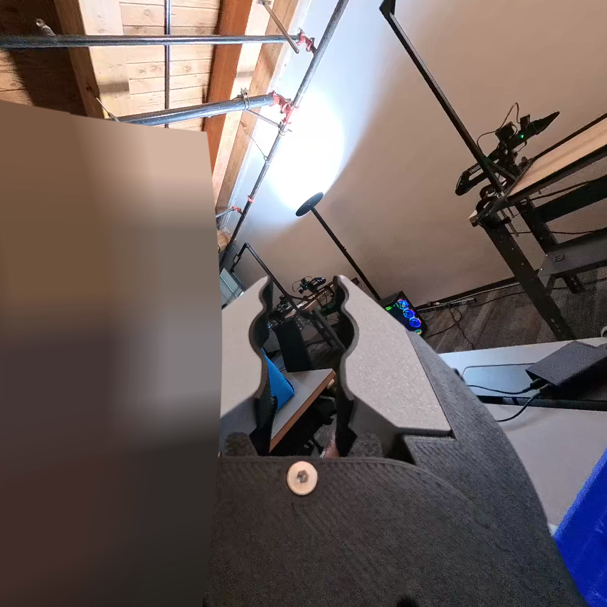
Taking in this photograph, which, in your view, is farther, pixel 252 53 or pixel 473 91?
pixel 252 53

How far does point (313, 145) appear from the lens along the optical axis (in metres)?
2.96

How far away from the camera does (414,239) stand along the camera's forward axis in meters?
2.78

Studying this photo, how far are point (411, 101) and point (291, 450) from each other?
274.9cm

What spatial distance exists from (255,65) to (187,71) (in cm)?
73.3

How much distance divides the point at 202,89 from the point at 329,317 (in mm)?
3089

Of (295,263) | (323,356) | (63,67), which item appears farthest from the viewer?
(295,263)

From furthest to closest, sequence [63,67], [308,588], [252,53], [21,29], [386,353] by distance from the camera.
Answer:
[252,53], [63,67], [21,29], [386,353], [308,588]

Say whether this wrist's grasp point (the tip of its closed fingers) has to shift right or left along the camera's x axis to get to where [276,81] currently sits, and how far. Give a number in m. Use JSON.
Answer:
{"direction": "left", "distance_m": 0.296}

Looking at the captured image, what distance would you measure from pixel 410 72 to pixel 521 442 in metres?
2.70

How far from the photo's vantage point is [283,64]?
8.696ft

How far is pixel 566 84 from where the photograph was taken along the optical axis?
1.58 meters

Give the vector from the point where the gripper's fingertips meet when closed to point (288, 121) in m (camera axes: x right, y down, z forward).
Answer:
(-0.159, -1.969, 2.628)

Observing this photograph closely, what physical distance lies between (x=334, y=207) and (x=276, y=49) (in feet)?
5.29

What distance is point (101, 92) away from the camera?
1.83m

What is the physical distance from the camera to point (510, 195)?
1.20 meters

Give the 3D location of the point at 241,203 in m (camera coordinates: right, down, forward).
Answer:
(-1.094, -1.777, 4.509)

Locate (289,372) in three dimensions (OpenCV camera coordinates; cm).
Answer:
(-10.1, 49.7, 183.1)

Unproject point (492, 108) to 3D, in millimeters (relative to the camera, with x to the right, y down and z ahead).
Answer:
(1364, -1408, 1836)

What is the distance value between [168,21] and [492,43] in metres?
2.35

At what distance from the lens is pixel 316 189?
324.9 cm

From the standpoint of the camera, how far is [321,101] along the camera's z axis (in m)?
2.63

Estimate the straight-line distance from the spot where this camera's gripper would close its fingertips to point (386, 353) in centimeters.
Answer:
8.0

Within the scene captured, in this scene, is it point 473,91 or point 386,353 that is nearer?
point 386,353

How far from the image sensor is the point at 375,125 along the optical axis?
2424mm

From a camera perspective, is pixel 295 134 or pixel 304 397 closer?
pixel 304 397

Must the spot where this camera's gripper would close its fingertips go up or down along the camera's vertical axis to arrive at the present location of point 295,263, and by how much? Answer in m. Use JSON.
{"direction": "up", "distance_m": 0.675}
